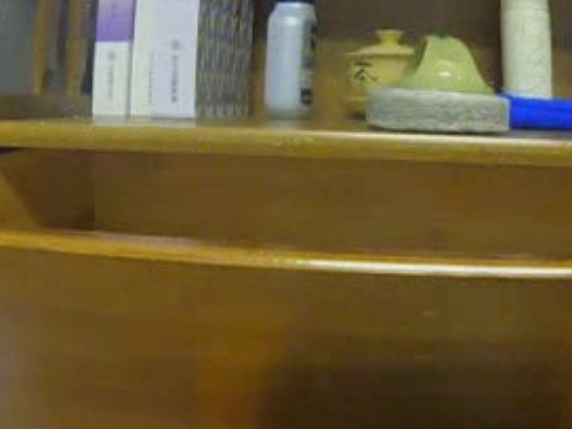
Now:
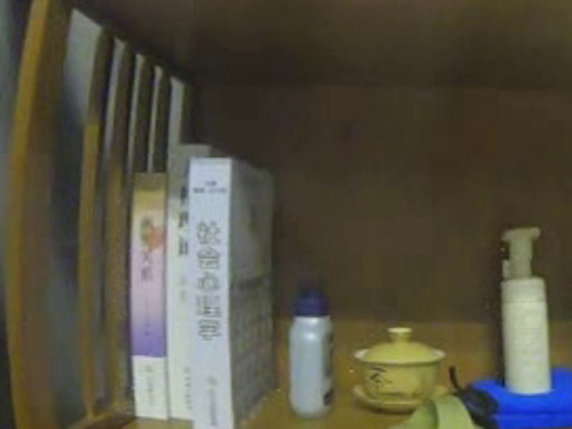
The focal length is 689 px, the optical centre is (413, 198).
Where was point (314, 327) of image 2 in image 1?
[296, 12]
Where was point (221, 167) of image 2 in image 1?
out of view
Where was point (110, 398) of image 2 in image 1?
[65, 90]
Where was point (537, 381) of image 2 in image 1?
[538, 90]
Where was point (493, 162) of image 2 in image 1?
out of view
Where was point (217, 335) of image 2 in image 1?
out of view
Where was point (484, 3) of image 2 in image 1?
out of view
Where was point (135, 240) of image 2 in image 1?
out of view
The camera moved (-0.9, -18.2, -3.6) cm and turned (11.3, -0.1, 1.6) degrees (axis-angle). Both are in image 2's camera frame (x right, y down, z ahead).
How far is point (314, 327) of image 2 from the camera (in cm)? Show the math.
In image 1: (296, 12)
Lens distortion: too large to triangulate
Depth ≈ 57.4 cm
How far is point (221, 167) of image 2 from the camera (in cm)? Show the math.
In image 1: out of view, so can't triangulate
Depth ≈ 50.6 cm
